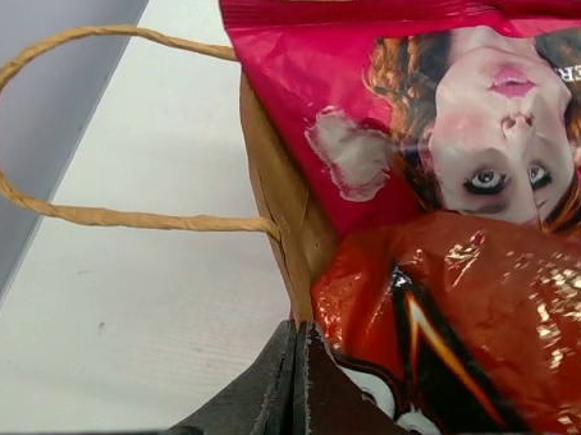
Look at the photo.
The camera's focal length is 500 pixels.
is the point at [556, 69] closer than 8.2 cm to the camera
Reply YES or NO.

NO

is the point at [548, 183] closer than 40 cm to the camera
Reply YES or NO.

YES

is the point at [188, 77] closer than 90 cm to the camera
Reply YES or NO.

YES

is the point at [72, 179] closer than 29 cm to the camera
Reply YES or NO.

NO

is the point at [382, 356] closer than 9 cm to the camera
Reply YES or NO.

NO

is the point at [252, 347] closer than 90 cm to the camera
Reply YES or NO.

YES

